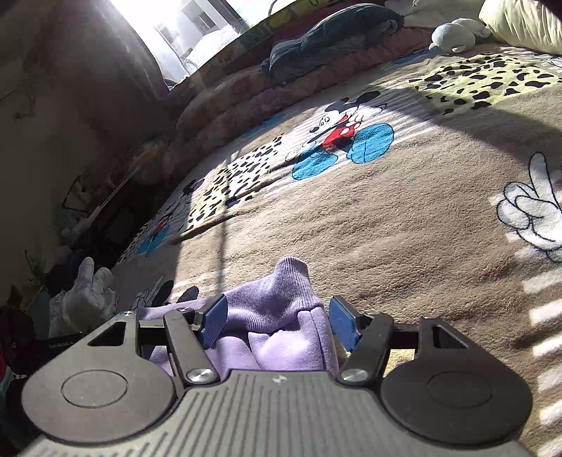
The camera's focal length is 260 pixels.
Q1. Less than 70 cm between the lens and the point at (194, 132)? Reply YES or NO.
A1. NO.

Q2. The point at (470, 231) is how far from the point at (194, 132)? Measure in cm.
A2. About 126.0 cm apart.

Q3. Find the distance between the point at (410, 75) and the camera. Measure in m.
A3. Roughly 0.460 m from the viewpoint.

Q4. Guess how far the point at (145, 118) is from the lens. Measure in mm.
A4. The camera is 1565 mm from the point at (145, 118).

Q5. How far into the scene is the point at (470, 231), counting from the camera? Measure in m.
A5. The camera is 0.166 m from the point at (470, 231).

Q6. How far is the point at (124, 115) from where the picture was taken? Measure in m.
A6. Roughly 1.559 m from the viewpoint.

